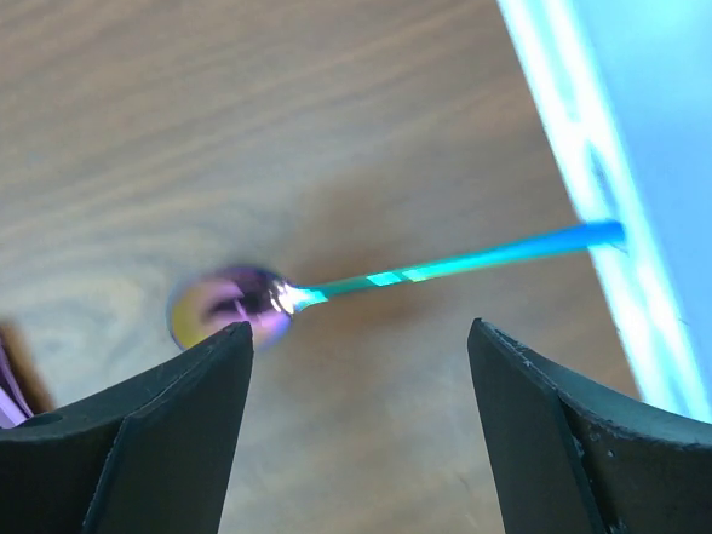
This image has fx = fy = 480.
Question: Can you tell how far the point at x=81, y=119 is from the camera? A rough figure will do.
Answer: 21 cm

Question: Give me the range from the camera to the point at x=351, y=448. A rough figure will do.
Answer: 23 cm

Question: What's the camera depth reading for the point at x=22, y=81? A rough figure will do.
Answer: 21 cm

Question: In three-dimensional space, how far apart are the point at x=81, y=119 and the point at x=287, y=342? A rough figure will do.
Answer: 14 cm

